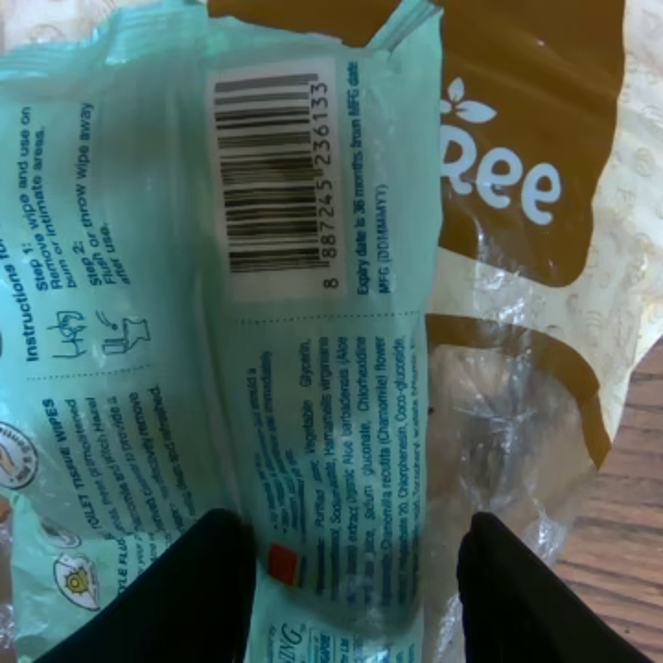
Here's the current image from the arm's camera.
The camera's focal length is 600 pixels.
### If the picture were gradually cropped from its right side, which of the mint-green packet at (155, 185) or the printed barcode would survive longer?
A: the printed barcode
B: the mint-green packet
B

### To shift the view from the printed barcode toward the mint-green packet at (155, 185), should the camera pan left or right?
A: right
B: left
B

